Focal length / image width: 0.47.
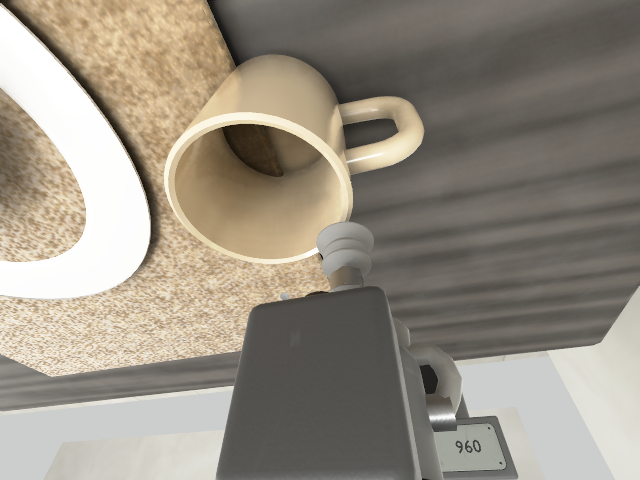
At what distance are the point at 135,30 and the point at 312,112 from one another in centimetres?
10.5

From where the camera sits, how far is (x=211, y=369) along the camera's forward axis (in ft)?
1.517

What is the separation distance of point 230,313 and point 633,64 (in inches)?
14.13

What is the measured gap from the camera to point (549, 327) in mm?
368

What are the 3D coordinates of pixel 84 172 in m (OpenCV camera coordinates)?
(-0.157, -0.045, 0.207)

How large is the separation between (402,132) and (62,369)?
55.4 centimetres

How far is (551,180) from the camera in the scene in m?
0.225

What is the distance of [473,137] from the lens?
0.202 metres

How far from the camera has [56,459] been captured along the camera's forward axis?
374.8 cm

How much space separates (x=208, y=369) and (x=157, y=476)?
3.943 m

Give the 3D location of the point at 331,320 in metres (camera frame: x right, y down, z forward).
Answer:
(0.002, 0.016, 0.062)

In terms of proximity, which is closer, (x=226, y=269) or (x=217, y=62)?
(x=217, y=62)

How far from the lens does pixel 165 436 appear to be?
3546 mm

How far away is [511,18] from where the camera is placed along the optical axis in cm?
15.8

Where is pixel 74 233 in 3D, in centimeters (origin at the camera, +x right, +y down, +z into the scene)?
(-19.8, -0.5, 25.1)

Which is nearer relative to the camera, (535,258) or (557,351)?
(535,258)

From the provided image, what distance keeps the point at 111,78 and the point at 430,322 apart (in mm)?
361

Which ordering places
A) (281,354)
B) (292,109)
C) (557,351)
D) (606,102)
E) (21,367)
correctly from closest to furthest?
(281,354)
(292,109)
(606,102)
(21,367)
(557,351)

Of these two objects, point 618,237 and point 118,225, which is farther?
point 618,237

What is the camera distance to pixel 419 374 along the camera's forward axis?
85 millimetres

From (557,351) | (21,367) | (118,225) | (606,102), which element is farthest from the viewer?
(557,351)

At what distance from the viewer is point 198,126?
111 mm

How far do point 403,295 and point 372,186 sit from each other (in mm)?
145
